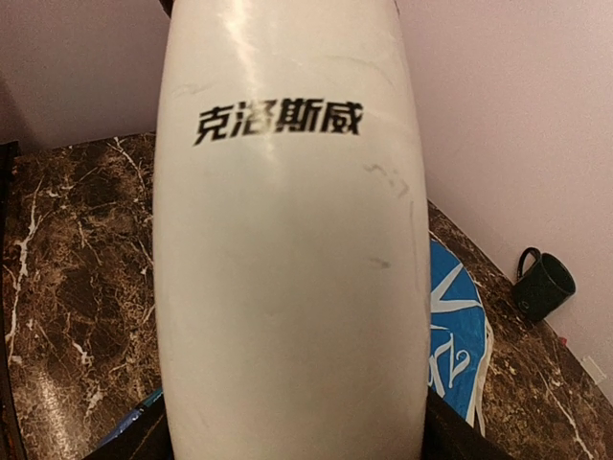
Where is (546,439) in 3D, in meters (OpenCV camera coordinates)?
(0.328, 0.274, 0.284)

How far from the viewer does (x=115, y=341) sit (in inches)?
10.63

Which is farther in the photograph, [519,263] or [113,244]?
[519,263]

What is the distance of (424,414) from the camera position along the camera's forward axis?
0.216ft

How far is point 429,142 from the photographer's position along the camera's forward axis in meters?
0.624

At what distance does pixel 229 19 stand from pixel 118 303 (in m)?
0.324

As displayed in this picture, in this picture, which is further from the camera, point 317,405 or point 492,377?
point 492,377

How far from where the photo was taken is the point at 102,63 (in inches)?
17.34

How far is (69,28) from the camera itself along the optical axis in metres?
0.363

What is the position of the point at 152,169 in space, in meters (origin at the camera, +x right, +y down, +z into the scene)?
(-0.225, -0.096, 0.470)

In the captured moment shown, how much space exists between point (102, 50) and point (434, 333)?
2.145ft

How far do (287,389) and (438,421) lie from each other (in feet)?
0.142

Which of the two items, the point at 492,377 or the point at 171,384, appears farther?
the point at 492,377

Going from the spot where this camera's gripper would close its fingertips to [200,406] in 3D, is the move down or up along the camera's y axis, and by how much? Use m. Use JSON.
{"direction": "up", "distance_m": 0.020}

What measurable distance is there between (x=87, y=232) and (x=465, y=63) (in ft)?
2.245

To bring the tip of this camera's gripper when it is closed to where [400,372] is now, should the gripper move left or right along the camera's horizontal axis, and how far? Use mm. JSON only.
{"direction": "right", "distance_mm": 19}

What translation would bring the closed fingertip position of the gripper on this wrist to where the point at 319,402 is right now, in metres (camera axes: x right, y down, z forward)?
(0.003, -0.024, -0.044)

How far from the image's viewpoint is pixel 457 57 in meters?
0.525

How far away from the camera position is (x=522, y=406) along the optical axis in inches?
12.59

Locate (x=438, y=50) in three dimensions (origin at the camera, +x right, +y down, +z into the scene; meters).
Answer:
(0.284, -0.364, 0.552)

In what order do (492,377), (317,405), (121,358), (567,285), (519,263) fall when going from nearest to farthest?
(317,405)
(121,358)
(492,377)
(567,285)
(519,263)

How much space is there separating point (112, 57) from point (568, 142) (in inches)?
30.66

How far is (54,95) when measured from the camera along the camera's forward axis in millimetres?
419

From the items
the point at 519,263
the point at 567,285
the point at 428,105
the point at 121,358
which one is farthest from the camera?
the point at 428,105

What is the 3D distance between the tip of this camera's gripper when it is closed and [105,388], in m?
0.239

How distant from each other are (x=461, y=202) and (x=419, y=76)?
10.92 inches

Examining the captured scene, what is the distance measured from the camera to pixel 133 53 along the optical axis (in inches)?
18.20
